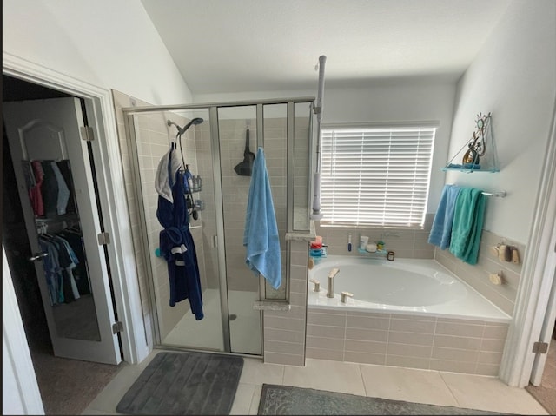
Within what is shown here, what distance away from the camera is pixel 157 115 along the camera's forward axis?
1645mm

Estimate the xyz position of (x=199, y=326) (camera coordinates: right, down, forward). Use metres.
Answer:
(-0.69, 1.03, 1.98)

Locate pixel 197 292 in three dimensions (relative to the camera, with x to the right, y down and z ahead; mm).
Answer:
(-571, 599, 1614)

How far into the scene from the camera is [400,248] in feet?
8.29

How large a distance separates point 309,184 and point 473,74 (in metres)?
1.85

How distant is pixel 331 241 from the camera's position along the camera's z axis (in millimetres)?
2609

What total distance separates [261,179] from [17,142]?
1.51 metres

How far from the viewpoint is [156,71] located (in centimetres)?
187

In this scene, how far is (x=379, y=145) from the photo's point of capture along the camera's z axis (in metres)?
2.42

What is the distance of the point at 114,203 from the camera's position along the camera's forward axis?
1488 mm

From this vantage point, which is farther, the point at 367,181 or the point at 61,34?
the point at 367,181

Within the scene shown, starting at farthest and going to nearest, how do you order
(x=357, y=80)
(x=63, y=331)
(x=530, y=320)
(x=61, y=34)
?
(x=357, y=80), (x=63, y=331), (x=530, y=320), (x=61, y=34)

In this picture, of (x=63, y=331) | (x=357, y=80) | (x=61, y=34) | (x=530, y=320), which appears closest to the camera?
(x=61, y=34)

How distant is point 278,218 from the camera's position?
155cm

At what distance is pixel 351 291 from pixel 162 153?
226 centimetres

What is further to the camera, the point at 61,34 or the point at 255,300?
the point at 255,300

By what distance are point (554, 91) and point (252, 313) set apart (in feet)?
8.14

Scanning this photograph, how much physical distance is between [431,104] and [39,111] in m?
3.13

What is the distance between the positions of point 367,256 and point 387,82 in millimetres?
1808

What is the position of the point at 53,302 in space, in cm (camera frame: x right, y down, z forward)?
(-162, 68, 164)

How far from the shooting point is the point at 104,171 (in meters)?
1.44

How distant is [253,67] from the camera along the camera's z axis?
2.12 meters

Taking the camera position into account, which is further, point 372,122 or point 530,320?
point 372,122
